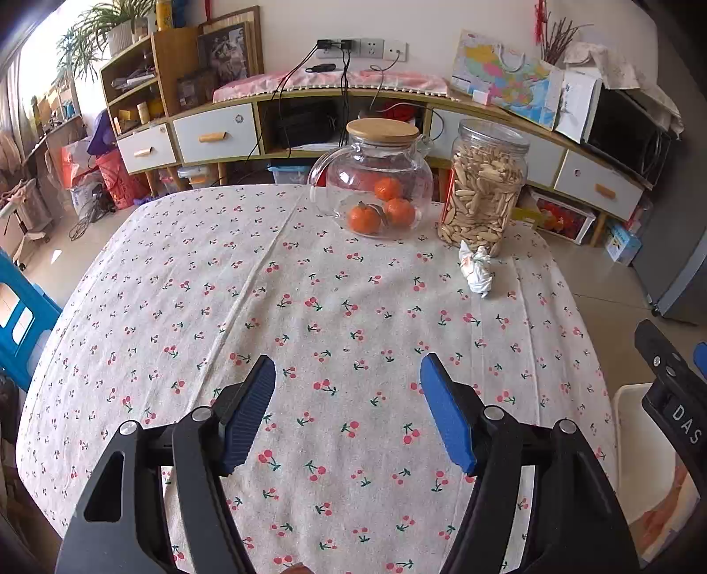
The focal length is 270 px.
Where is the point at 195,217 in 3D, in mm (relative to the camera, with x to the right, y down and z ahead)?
(-240, -118, 369)

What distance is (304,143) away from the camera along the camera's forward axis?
811 millimetres

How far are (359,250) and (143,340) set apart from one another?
0.27 meters

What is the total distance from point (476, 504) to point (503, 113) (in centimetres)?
93.0

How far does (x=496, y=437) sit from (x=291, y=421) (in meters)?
0.17

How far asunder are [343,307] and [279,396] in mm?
104

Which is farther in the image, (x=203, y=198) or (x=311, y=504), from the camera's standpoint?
(x=203, y=198)

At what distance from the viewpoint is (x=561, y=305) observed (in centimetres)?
26.5

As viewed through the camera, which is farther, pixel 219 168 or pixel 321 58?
pixel 219 168

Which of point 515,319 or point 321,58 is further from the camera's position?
point 321,58

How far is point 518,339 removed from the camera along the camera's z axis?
0.23 metres

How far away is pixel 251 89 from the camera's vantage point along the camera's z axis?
2.247ft

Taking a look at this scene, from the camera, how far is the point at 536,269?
0.977 ft

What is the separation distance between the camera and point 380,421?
0.631 feet

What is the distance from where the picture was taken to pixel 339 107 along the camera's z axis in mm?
777

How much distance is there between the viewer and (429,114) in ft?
2.13

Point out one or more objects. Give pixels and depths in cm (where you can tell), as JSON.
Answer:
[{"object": "white trash bin", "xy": [628, 424]}, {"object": "tall seed jar", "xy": [484, 185], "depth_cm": 25.0}, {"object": "cherry-print tablecloth", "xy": [283, 301], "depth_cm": 26.8}, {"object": "crumpled white wrapper", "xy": [477, 270], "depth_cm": 26.2}]

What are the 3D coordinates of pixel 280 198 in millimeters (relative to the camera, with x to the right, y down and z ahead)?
(-102, -140, 382)
